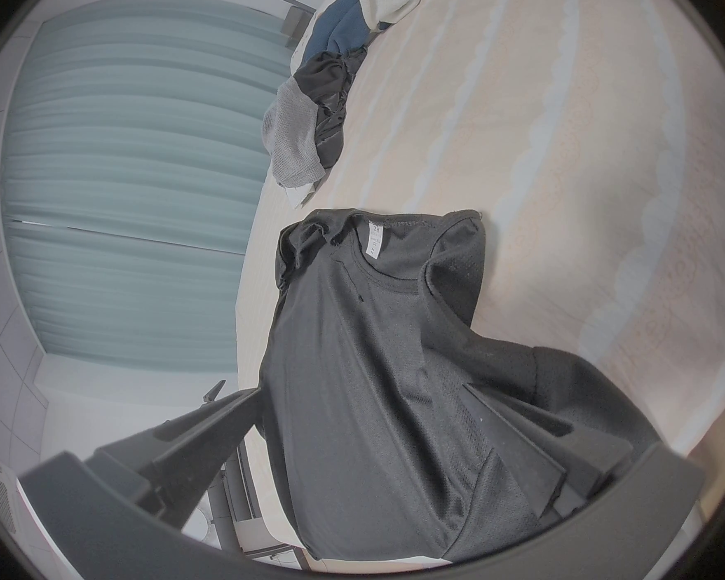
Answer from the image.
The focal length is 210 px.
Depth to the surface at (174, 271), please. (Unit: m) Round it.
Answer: The surface at (174, 271) sits about 1.34 metres away.
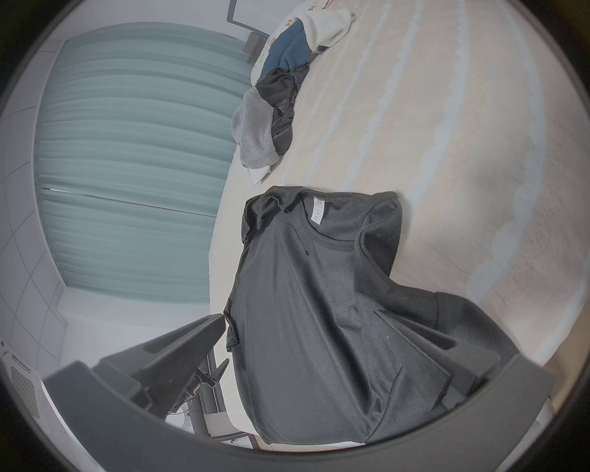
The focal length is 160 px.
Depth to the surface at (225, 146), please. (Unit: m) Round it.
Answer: The surface at (225, 146) sits about 1.27 metres away.
